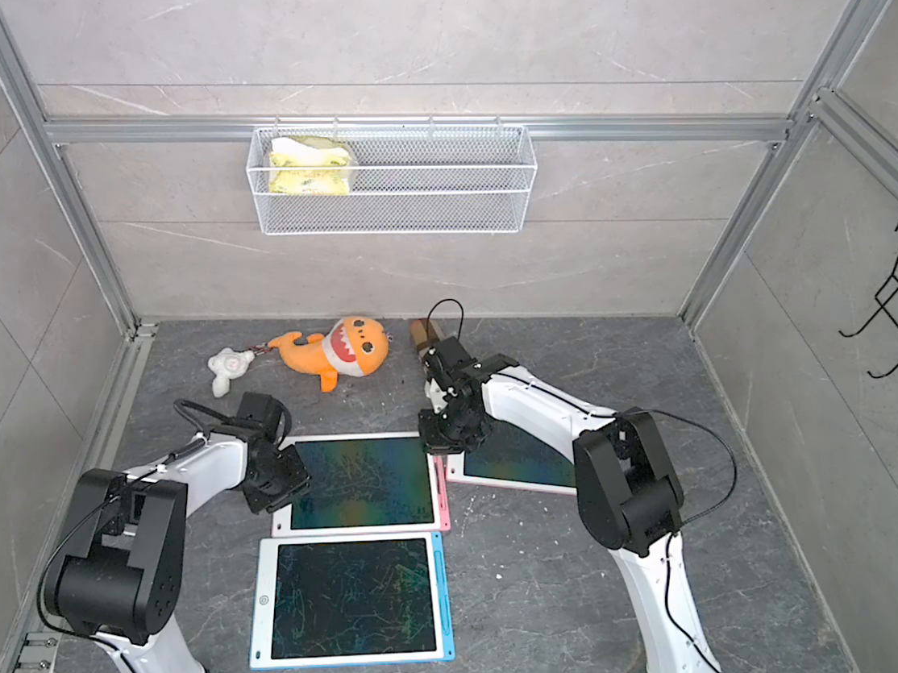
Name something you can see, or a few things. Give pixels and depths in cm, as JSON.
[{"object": "orange shark plush toy", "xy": [352, 346], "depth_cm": 106.9}, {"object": "blue framed writing tablet", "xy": [326, 600], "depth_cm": 86.0}, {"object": "white small plush toy", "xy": [226, 366], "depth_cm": 110.0}]
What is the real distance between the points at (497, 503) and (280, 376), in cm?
47.1
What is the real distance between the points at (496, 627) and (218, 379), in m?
0.646
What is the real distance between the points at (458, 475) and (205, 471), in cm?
50.4
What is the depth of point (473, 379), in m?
0.763
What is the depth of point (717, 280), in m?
1.160
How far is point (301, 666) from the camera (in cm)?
80.6
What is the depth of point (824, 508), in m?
0.918
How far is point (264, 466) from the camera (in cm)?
73.4
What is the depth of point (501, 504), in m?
0.963
